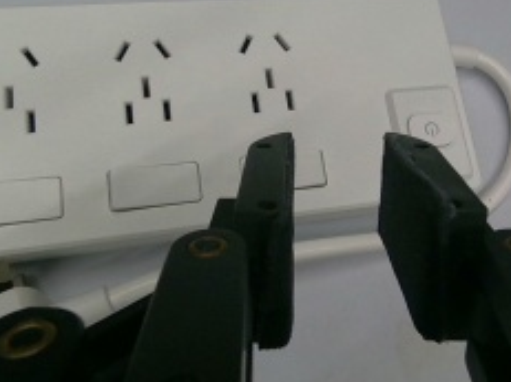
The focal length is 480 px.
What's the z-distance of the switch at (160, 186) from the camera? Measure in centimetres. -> 15.8 centimetres
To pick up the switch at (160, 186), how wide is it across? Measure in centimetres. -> 1.3 centimetres
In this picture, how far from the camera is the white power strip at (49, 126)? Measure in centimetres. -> 15.7 centimetres
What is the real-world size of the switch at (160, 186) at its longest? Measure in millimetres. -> 29 millimetres
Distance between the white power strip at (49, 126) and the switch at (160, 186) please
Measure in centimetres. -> 4.1 centimetres
